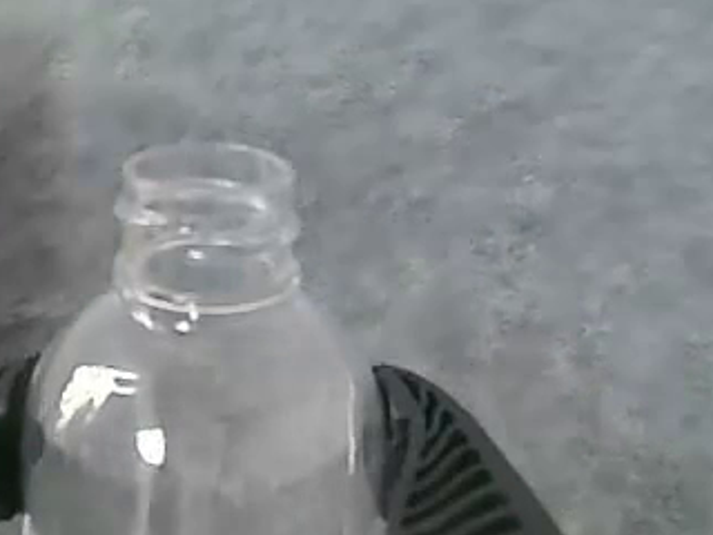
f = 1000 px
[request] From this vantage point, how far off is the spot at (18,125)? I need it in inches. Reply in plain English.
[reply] Looks like 12.9 in.
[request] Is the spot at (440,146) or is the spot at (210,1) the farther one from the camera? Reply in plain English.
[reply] Probably the spot at (210,1).
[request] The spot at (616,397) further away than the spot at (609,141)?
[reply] no
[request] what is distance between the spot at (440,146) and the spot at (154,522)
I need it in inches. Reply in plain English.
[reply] My estimate is 8.0 in.
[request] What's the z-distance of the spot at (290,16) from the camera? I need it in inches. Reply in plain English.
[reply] It's about 14.0 in away.
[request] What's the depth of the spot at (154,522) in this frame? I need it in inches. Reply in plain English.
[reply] Close to 4.5 in.
